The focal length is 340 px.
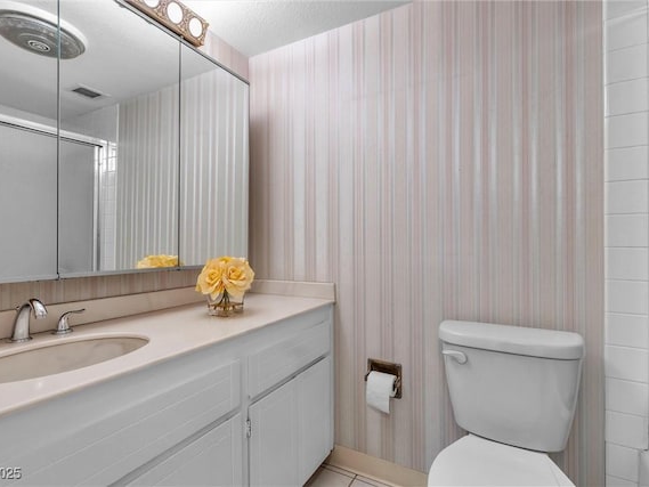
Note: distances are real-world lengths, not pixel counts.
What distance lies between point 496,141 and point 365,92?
657mm

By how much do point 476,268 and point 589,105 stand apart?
0.72m

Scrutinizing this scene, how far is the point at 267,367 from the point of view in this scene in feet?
3.99

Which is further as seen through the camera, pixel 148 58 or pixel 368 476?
pixel 368 476

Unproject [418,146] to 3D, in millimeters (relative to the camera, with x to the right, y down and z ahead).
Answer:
(425, -441, 1534)

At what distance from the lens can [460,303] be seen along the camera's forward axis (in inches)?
57.1

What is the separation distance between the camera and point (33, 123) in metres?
1.02

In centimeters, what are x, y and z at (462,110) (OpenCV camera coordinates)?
(59, -57, 145)

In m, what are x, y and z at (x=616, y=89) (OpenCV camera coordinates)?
(1.04, -0.55, 1.21)

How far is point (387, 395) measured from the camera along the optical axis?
1495 millimetres

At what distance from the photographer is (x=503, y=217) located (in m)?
1.38

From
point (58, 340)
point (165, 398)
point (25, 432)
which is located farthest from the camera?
point (58, 340)

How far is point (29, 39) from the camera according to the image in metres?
1.00

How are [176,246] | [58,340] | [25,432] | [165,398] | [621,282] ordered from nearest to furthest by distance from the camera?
1. [25,432]
2. [165,398]
3. [58,340]
4. [621,282]
5. [176,246]

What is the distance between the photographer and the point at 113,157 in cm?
122

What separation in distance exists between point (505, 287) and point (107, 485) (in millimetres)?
1417

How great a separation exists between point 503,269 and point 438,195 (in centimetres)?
41

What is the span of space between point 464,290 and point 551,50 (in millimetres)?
990

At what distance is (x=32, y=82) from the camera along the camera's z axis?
101 centimetres

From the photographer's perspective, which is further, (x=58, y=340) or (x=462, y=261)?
(x=462, y=261)

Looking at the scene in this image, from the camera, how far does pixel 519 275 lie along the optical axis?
4.44 feet

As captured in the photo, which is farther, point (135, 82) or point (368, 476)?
point (368, 476)

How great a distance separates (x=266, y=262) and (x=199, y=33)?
45.9 inches
